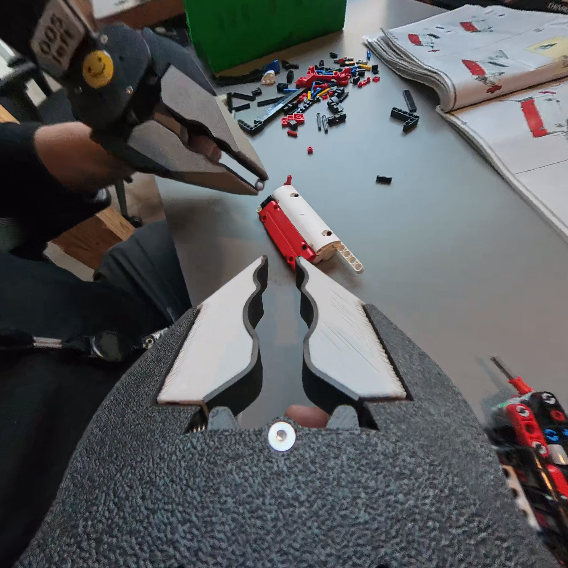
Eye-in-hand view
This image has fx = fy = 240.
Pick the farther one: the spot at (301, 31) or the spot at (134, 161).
spot at (301, 31)
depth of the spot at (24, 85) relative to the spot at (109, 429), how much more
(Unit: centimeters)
77.5
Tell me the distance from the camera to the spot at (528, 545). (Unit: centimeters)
4.1
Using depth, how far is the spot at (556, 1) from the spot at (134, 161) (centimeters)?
62.3
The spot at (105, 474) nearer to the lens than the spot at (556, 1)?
Yes
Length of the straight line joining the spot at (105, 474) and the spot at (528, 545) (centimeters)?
7.9
